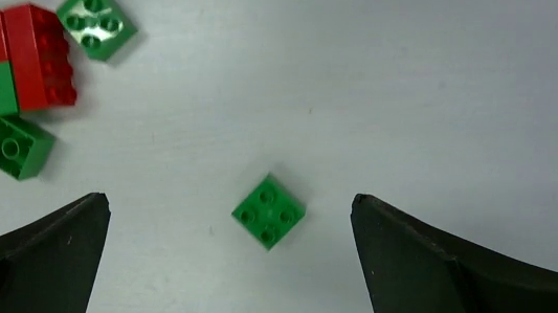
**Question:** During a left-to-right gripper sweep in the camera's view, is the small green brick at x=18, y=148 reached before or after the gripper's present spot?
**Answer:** Before

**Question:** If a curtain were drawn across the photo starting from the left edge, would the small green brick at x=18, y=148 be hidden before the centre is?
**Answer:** Yes

